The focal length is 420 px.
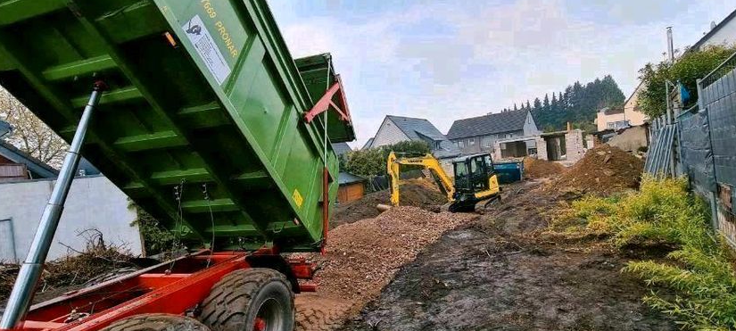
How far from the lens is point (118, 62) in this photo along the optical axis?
2.59 m

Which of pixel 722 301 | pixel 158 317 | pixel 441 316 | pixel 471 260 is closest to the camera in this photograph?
pixel 158 317

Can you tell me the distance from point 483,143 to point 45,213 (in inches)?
2357

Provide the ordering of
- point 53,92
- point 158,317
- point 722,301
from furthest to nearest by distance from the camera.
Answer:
point 722,301 → point 53,92 → point 158,317

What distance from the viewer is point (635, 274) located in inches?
211

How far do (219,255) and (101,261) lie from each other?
12.7 feet

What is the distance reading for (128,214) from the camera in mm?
11890

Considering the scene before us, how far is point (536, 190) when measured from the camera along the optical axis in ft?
53.8

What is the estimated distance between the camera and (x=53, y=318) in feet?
9.95

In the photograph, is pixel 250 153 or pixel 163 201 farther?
pixel 163 201

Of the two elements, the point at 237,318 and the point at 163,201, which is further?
the point at 163,201

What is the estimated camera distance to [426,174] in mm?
28415

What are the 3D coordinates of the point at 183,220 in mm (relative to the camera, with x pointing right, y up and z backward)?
(-1902, -571, -4288)

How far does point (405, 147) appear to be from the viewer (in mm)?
36470

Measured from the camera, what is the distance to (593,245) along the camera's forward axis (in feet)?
23.0

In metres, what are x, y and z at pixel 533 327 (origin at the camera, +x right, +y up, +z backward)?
(1.66, -1.62, -4.16)

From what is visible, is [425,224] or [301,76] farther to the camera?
[425,224]

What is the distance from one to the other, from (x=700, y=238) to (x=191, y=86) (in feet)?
21.7

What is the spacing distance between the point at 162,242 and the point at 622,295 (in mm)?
9568

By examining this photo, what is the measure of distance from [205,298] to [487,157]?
1441cm

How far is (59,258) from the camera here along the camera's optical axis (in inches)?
315

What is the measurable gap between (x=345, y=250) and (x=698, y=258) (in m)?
5.46

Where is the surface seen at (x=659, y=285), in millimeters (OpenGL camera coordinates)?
(3384, -1399, -4843)
